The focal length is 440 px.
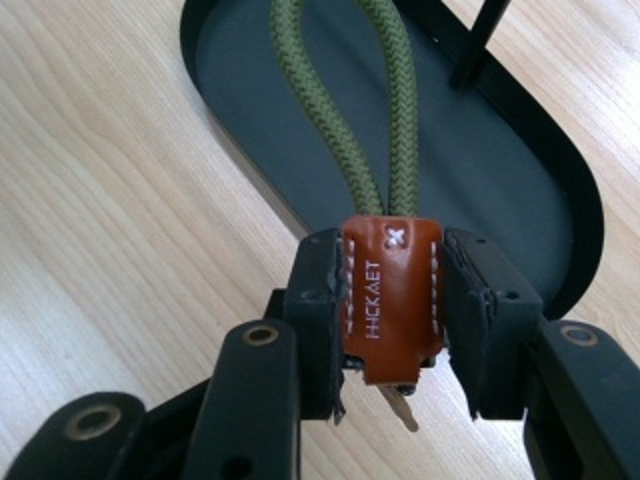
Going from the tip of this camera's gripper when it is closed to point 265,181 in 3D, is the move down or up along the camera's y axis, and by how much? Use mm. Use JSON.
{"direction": "up", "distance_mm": 43}

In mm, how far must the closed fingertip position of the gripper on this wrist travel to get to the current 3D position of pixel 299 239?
157

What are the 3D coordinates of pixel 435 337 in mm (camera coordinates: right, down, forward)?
(26, 22, 96)

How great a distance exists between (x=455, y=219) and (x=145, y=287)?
0.621 feet

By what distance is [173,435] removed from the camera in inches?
2.59

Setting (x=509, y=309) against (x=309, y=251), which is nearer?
(x=509, y=309)

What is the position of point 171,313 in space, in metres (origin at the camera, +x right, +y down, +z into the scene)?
(-0.085, 0.042, 0.258)

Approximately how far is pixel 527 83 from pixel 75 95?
294 millimetres

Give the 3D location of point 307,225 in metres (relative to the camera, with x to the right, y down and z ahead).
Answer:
(-0.007, -0.009, 0.266)

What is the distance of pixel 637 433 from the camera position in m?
0.048

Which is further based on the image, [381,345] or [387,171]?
[387,171]

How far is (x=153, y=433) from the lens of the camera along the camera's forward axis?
63 millimetres

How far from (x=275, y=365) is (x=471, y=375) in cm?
3.9

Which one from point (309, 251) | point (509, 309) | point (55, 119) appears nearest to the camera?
point (509, 309)

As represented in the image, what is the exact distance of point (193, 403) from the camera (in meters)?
0.068

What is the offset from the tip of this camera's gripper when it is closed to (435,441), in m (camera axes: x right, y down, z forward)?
(0.047, 0.108, 0.130)

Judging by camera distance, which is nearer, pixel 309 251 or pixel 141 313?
pixel 309 251

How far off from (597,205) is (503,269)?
0.198 meters

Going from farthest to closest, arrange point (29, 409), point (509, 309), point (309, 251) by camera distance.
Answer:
point (29, 409) → point (309, 251) → point (509, 309)

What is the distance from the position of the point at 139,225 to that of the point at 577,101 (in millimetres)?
294

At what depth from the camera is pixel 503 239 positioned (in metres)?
0.260

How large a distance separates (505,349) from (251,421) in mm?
45

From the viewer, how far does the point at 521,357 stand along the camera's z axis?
0.241ft

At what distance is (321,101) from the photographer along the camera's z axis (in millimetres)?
101

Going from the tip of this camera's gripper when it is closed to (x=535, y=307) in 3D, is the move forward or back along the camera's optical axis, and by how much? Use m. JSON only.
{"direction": "back", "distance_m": 0.040}

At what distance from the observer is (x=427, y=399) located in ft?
0.807

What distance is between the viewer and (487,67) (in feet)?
0.856
